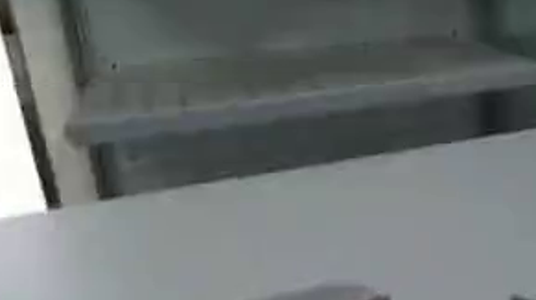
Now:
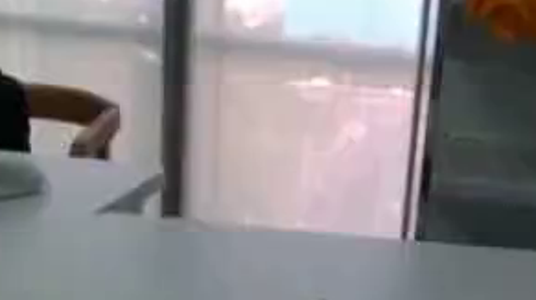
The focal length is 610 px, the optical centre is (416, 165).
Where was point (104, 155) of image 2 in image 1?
out of view
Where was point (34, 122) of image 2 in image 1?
out of view
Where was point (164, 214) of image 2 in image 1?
out of view
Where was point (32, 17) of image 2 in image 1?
out of view
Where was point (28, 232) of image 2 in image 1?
out of view
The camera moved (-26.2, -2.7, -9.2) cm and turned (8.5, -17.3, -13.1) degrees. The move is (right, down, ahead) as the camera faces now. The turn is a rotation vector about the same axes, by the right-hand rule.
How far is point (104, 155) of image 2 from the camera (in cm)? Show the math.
In image 1: out of view, so can't triangulate
Depth by eye ~ 138.1 cm
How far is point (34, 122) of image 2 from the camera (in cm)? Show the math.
In image 1: out of view, so can't triangulate
Depth by eye ~ 167.7 cm
